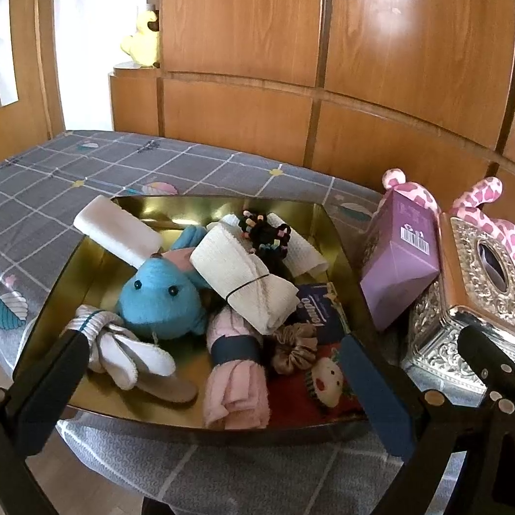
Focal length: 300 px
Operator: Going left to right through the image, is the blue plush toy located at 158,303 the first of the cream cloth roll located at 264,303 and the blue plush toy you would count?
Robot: Yes.
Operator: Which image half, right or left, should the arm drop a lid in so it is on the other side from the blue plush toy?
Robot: Right.
